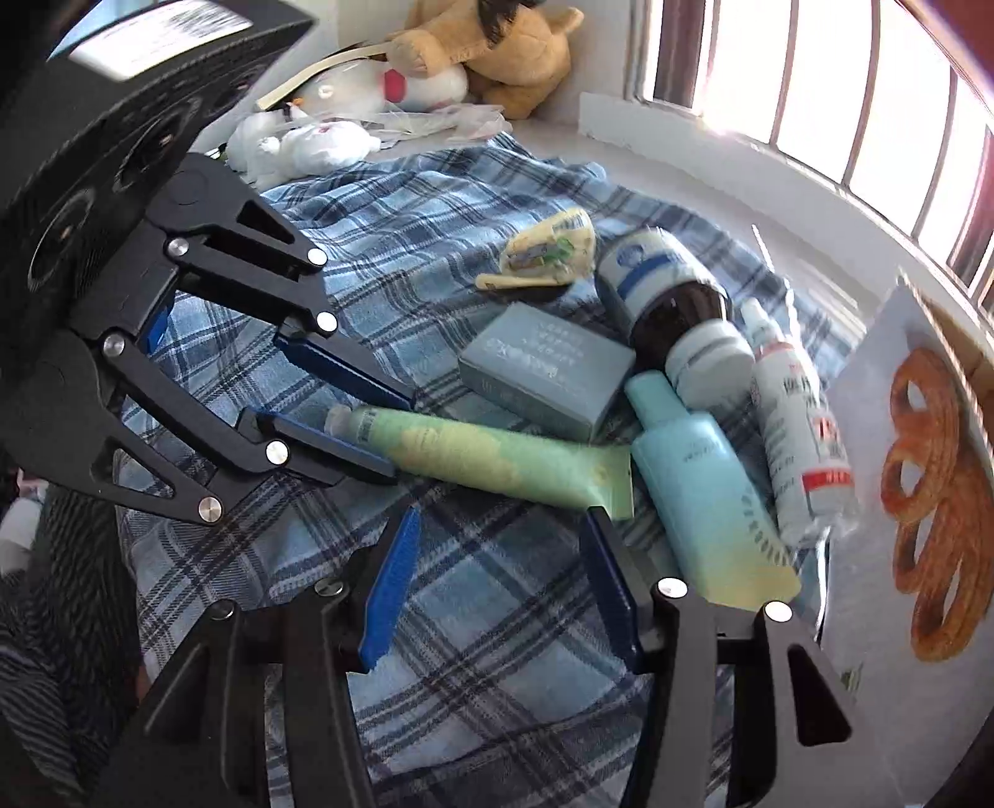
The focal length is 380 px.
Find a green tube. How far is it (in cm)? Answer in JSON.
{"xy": [498, 461], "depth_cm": 12.9}
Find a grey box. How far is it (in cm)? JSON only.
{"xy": [540, 366], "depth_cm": 15.2}
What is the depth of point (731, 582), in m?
0.10
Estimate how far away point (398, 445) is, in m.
0.13
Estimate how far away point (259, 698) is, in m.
0.05
